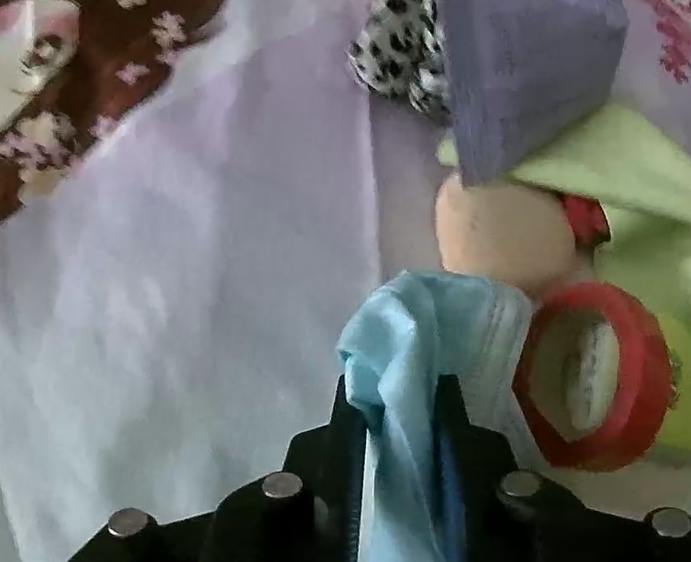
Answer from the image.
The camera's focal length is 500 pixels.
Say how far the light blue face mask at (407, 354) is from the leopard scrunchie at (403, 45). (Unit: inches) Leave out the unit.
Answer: 4
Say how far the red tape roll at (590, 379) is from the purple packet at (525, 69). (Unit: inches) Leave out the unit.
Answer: 4
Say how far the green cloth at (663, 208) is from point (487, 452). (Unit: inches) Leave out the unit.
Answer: 4
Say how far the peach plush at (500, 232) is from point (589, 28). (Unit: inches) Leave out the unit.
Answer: 3
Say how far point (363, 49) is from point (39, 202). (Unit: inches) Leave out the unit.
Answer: 5
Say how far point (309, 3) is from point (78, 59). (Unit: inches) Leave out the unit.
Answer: 4
